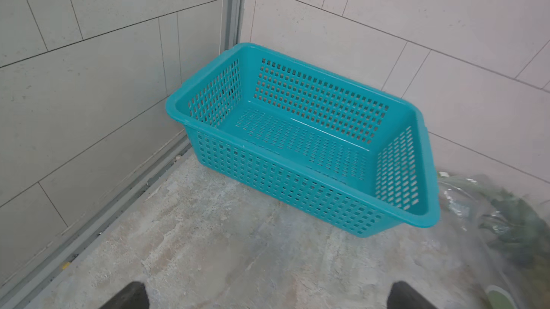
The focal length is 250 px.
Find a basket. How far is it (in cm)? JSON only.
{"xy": [302, 133], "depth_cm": 48.2}
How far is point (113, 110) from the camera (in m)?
0.320
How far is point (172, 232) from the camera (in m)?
0.307
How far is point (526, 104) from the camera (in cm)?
38.4
